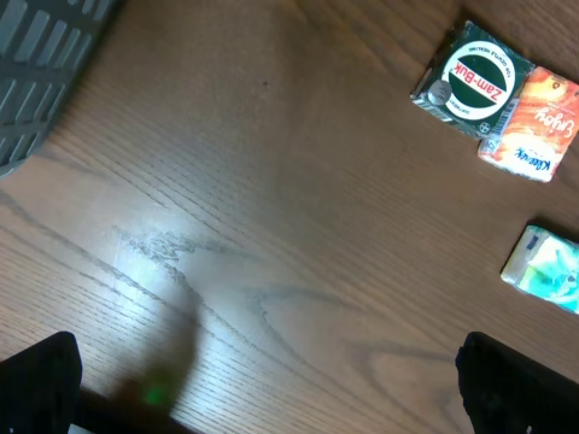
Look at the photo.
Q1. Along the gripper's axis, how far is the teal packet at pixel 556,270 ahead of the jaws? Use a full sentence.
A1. Measured along the approach axis, the fingertips are short of the teal packet at pixel 556,270 by 19.6 centimeters.

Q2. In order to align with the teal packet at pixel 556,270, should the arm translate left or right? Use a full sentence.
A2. Compared with the jaws, the teal packet at pixel 556,270 is off to the right.

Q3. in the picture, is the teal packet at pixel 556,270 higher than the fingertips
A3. Yes.

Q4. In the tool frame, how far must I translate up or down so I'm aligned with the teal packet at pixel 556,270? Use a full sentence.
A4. For the arm to point straight at the teal packet at pixel 556,270, its up/down shift in the gripper's frame is 10.6 centimeters down.

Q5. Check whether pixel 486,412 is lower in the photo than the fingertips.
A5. Yes.

